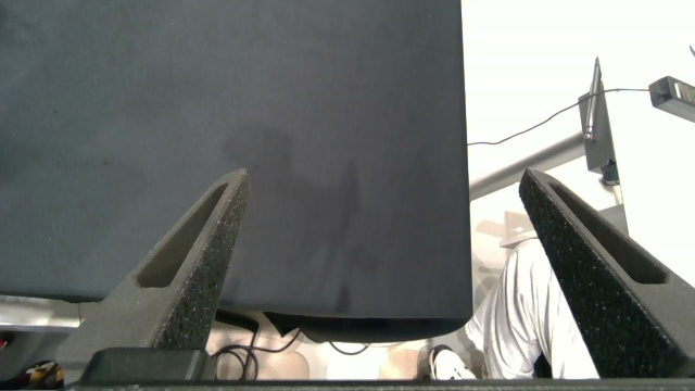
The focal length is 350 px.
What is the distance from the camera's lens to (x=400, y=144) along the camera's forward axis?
405 mm

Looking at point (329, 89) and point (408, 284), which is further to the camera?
point (329, 89)

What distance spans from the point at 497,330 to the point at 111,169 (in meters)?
0.876

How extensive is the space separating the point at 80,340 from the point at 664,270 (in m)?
0.123

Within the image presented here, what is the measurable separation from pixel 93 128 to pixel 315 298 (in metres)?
0.245

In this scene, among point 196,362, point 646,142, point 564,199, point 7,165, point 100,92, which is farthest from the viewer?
point 646,142

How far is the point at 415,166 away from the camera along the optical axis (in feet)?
1.326

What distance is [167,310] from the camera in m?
0.072

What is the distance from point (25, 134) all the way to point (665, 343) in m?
0.398

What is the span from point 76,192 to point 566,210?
1.118 ft

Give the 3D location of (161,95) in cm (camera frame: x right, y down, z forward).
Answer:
(-17.9, -9.5, 32.9)

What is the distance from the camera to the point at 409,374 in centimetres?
107.5

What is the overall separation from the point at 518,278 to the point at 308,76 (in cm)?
69.1

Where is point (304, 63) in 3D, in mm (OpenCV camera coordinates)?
(-53, -147, 391)

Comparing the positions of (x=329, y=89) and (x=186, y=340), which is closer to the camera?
(x=186, y=340)

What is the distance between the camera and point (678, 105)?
656mm

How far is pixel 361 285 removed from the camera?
34.8 centimetres

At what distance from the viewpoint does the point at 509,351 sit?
84.2cm

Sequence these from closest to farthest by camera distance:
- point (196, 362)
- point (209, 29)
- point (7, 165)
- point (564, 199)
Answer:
1. point (196, 362)
2. point (564, 199)
3. point (7, 165)
4. point (209, 29)

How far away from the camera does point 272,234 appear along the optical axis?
1.088 feet

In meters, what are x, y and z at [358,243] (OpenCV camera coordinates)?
(0.007, 0.048, 0.359)

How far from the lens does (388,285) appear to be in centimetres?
35.8
